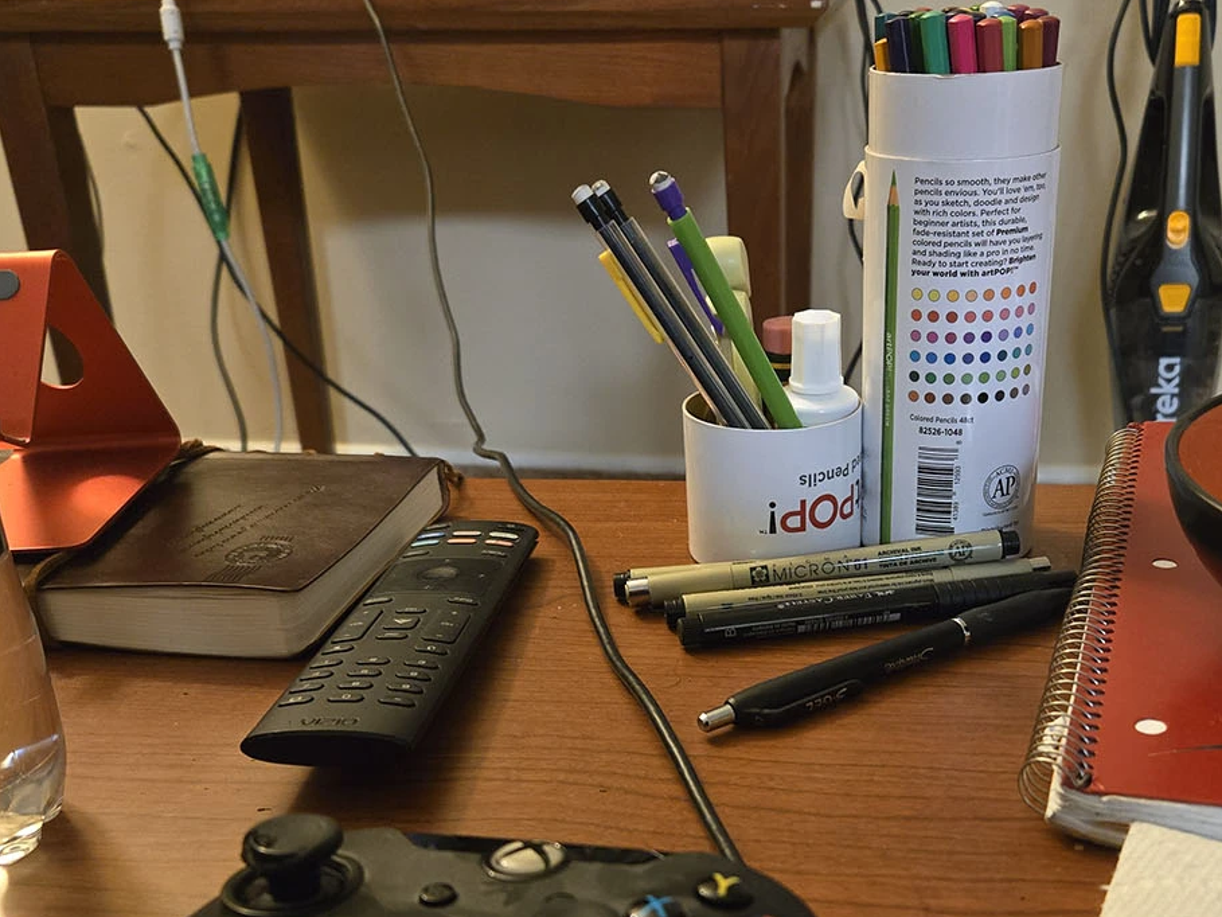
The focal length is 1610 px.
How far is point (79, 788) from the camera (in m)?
0.49
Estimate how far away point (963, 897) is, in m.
0.44
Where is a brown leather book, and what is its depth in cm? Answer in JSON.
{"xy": [239, 554], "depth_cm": 57.9}
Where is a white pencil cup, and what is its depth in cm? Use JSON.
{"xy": [956, 296], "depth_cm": 58.2}
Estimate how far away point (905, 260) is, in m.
0.58
